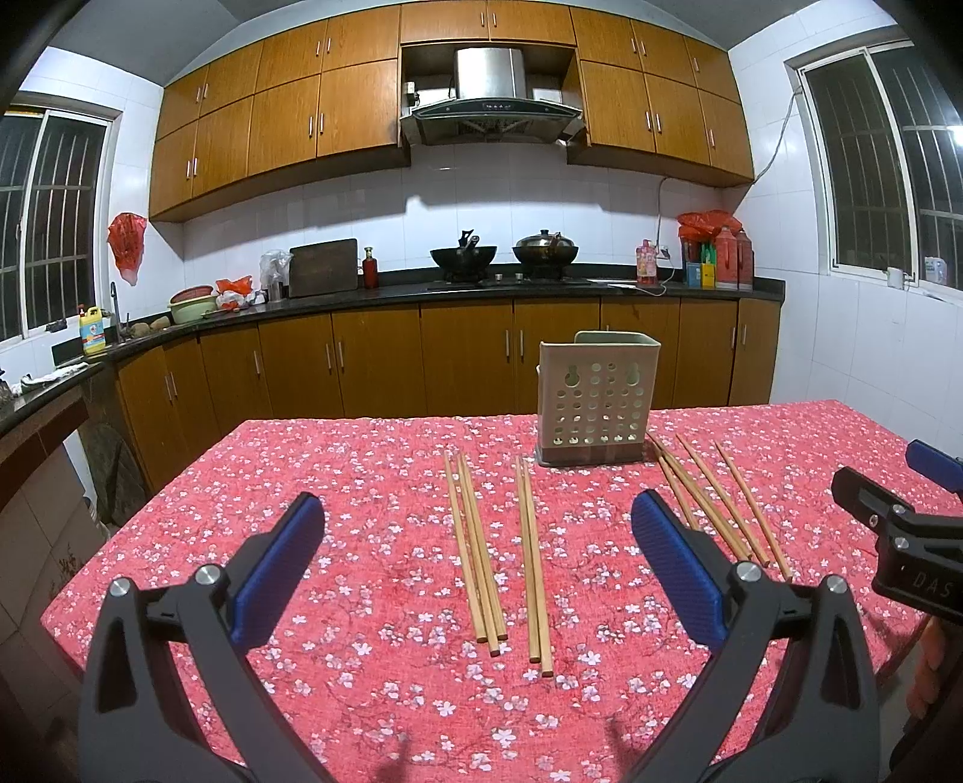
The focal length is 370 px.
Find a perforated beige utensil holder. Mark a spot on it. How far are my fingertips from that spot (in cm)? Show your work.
Where the fingertips would meet: at (479, 489), depth: about 13.1 cm
Perforated beige utensil holder: at (596, 382), depth: about 37.9 cm
Forward = object depth - fingertip depth = 37.9 - 13.1 = 24.8 cm
Right of the fingertips: about 12.4 cm
Down from the fingertips: about -4.6 cm
Distance = sqrt(forward^2 + right^2 + down^2) = sqrt(24.8^2 + 12.4^2 + (-4.6)^2) = 28.1 cm
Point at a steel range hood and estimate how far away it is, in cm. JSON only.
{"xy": [493, 107], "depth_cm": 130.2}
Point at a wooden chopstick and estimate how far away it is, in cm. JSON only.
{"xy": [764, 523], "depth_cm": 26.2}
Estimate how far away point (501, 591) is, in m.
0.24
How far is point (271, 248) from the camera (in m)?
1.83
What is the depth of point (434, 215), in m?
1.85
